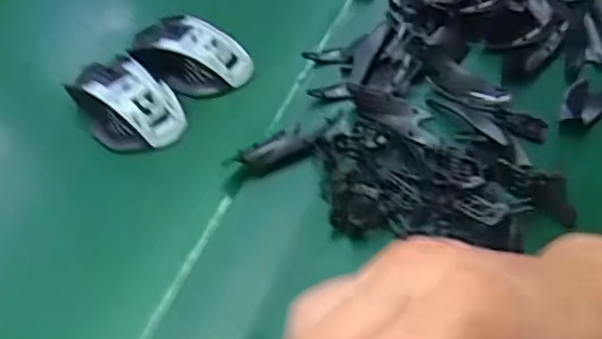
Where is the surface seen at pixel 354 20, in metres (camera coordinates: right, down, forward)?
(0.055, -0.155, 0.672)

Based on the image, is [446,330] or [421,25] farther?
[421,25]

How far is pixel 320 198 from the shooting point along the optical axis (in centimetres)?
48.8

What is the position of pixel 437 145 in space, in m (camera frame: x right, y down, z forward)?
(0.109, -0.019, 0.513)

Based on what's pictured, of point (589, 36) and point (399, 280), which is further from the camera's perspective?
point (589, 36)

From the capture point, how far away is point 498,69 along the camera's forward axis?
58.1 cm

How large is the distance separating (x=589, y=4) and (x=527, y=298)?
521mm

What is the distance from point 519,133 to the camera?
532 mm

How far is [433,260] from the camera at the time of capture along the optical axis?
20.8 cm

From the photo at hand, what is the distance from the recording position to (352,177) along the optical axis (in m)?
0.478

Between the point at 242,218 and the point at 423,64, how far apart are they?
8.64 inches

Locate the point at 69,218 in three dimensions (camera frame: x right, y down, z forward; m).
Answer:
(-0.274, 0.058, 0.768)

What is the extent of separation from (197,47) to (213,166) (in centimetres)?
19.6

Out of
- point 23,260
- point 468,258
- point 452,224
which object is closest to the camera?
point 468,258

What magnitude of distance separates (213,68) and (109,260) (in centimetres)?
33.3

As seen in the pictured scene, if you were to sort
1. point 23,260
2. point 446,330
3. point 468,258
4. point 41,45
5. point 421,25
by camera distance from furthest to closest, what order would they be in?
point 41,45, point 23,260, point 421,25, point 468,258, point 446,330

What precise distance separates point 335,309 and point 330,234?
0.840 feet

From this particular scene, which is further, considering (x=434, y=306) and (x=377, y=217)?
(x=377, y=217)

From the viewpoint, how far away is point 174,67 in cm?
56.3

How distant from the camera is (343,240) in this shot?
46.9 centimetres

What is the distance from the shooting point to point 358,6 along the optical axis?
658 millimetres

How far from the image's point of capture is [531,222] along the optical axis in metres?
0.462

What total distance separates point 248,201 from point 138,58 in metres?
0.174
